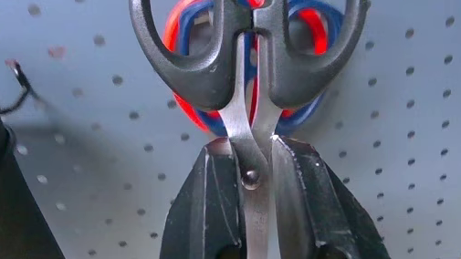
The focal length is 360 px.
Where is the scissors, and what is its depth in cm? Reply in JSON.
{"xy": [293, 77], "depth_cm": 9.3}
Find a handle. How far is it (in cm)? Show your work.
Pixel: (202, 77)
Edge pixels: (132, 25), (236, 2)
Size in pixels = sqrt((236 - 132)**2 + (25 - 2)**2) = 107 px
True size ~ 2.7 cm
Depth = focal length * true size / size in pixels = 360 * 2.7 / 107 = 9.1 cm
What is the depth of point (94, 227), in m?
0.259
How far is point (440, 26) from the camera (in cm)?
21.0
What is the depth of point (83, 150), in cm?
22.5
